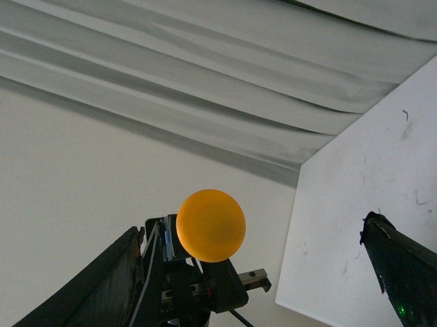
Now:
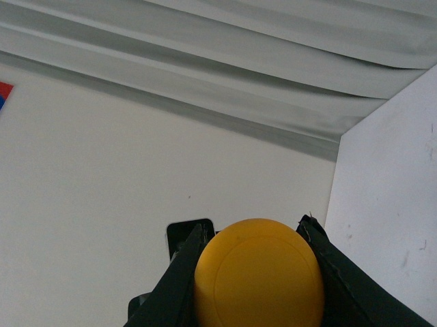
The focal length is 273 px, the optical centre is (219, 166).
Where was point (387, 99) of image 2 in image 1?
[335, 135]
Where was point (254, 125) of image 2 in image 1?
[225, 152]
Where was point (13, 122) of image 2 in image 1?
out of view
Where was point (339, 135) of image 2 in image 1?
[299, 164]
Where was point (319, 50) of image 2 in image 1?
[279, 93]
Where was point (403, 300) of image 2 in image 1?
[343, 302]
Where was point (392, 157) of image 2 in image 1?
[338, 184]
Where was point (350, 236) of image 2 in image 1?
[306, 252]
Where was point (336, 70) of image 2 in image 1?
[293, 110]
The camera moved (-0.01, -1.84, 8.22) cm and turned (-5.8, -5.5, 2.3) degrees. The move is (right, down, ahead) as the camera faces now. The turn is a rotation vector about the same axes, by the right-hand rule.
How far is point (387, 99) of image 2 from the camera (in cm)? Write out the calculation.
In image 1: (335, 135)
Lens distortion: small
Corrected for the turn = (335, 135) rotated by (5.8, 5.5, -2.3) degrees = (368, 99)
Disparity in x = 368 - 387 = -19 px
Pixels from centre = 368 - 219 = 149 px
Depth = (focal length * move right - pixels from centre * move ahead) / disparity = (273 * (-0.01) - 149 * 8.22) / (-19) = (-2.73 - 1224.78) / (-19) = -1227.51 / (-19) = 64.6 cm
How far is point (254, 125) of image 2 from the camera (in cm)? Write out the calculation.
In image 1: (225, 152)
Lens distortion: small
Corrected for the turn = (225, 152) rotated by (5.8, 5.5, -2.3) degrees = (250, 123)
Disparity in x = 250 - 254 = -4 px, too small to triangulate
Depth ≈ 87.2 cm
